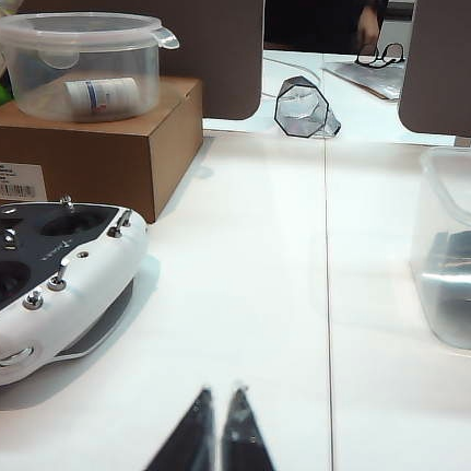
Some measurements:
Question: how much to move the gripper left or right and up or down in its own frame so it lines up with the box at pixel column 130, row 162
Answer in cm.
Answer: 12.2 centimetres to the left / 9.9 centimetres down

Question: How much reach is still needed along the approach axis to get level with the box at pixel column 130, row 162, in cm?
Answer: 34.6 centimetres

